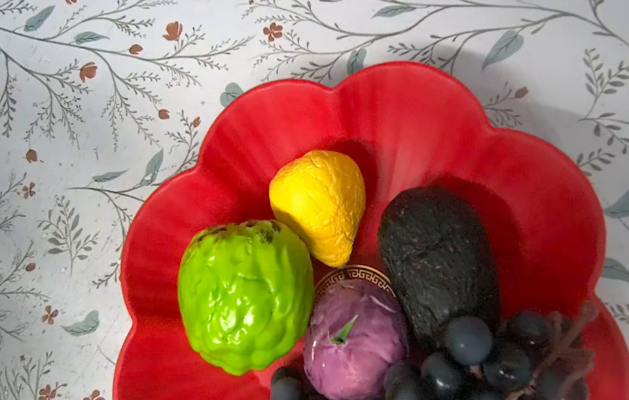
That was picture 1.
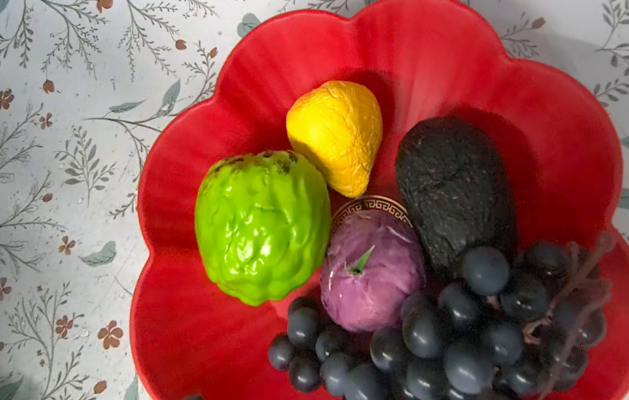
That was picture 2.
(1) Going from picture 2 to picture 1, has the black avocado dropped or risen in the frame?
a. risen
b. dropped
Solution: b
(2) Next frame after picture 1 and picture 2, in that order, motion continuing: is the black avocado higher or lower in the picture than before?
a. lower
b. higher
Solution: b
